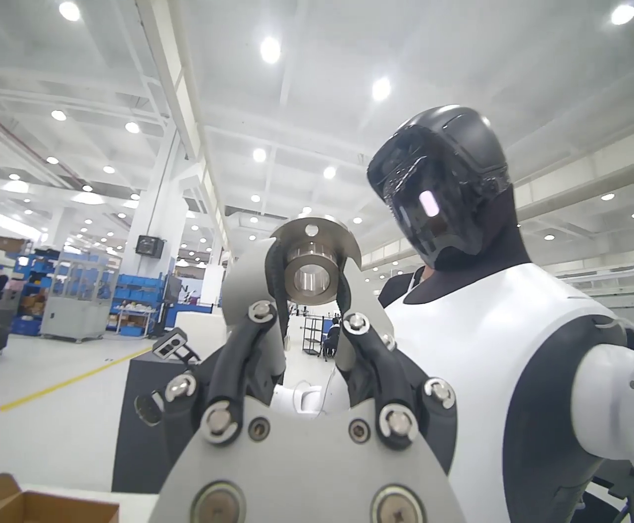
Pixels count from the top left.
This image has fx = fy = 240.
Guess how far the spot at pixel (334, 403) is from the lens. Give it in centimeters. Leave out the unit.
58.9
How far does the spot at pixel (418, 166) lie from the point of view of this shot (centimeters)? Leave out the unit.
32.8
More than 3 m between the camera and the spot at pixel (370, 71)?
yep
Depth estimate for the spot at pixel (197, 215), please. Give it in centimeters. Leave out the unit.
734.2
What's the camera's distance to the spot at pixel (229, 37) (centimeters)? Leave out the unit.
333.8
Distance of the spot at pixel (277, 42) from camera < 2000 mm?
nope
